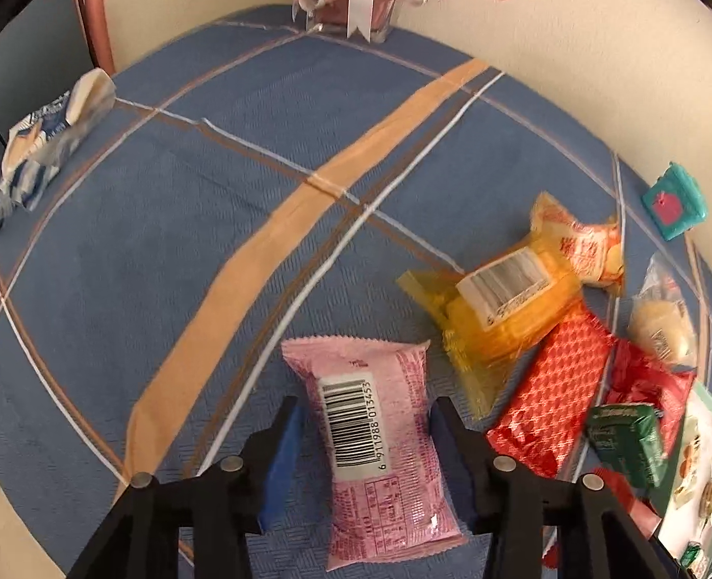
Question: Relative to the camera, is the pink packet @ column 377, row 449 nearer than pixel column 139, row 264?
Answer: yes

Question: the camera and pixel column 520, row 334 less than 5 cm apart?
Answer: no

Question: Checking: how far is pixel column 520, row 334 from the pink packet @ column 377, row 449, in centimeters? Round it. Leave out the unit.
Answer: 8

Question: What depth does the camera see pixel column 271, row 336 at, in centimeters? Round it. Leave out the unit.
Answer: 15

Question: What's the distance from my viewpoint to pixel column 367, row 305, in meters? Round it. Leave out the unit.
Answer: 0.16

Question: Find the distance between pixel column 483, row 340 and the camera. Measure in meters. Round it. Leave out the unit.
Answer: 0.12

